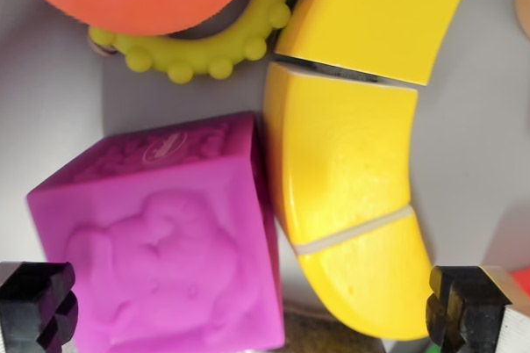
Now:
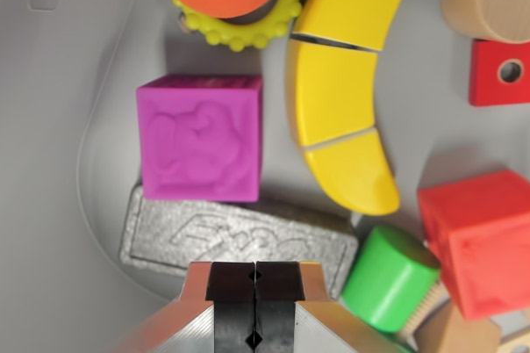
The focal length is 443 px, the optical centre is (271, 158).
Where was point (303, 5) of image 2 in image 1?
[291, 10]
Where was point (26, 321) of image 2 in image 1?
out of view
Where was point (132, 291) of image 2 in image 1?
out of view
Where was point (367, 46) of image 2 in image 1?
[402, 79]
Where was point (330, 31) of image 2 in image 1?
[339, 53]
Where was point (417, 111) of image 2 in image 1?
[471, 169]
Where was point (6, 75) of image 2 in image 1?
out of view
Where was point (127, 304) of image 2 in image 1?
out of view
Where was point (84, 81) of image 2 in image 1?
out of view
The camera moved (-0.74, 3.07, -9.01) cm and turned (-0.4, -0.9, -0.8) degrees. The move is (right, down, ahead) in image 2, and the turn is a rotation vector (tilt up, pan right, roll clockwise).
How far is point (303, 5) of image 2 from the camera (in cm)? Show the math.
Match in image 1: (291, 10)
Lens distortion: small
Without the rotation = (291, 10) rotated by (0.4, 0.9, 0.8) degrees = (300, 7)
Shift in x = 300 - 303 = -3 px, too small to triangulate
Depth ≈ 22.6 cm
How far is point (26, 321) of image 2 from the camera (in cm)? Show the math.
Match in image 1: out of view, so can't triangulate
Depth ≈ 20.1 cm
